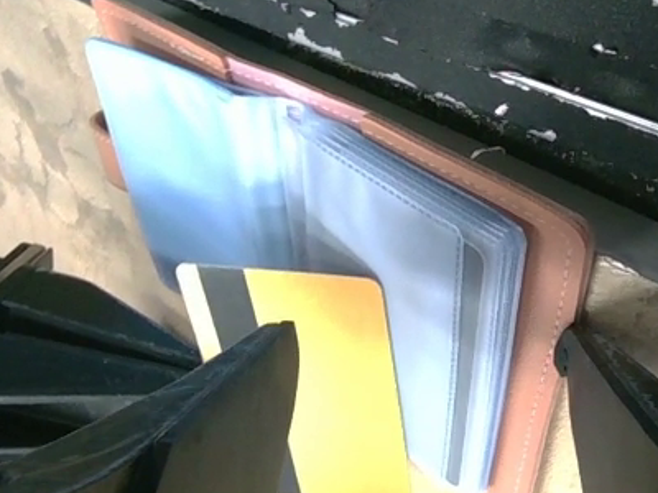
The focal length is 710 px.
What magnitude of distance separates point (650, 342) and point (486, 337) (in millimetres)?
34

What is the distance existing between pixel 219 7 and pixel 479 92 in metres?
0.077

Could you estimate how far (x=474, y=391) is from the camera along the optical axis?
0.161m

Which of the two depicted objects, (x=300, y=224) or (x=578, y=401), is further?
(x=300, y=224)

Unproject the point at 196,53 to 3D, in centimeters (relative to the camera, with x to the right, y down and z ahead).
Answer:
(-3.1, -4.7, 17.8)

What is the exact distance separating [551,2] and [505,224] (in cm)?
4.3

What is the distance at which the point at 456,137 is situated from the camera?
141mm

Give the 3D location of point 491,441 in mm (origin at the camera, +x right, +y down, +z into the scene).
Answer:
(40, 48, 170)

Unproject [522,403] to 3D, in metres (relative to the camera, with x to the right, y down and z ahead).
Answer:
(0.045, 0.036, 0.160)

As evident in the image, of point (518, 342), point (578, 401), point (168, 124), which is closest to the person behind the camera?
point (578, 401)

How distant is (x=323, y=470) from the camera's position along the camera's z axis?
21.0cm

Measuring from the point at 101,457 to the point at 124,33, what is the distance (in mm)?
141

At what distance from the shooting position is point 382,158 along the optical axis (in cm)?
15.0

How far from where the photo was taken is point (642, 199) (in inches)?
5.25

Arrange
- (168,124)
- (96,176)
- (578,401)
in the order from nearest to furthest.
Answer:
(578,401) → (168,124) → (96,176)

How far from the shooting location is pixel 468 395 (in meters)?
0.163

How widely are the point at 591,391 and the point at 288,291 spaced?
8.7cm

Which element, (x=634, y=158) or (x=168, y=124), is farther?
(x=168, y=124)

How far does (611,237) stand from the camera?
0.130 m

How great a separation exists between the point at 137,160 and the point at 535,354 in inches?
5.00

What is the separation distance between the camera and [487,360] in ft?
0.497

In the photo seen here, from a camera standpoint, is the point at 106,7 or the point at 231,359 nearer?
the point at 231,359

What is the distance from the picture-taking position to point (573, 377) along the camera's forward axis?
12.5cm
